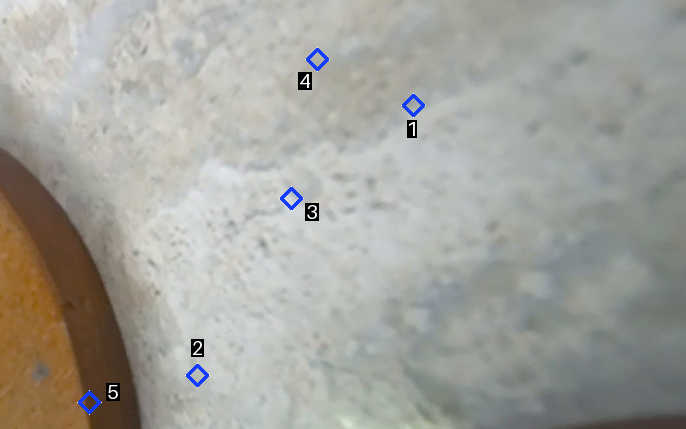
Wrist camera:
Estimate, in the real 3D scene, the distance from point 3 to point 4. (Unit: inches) 0.6
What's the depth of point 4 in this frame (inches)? 2.8
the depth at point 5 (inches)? 2.9
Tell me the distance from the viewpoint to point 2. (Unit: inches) 3.1
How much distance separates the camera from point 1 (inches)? 2.7
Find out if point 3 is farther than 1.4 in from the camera yes
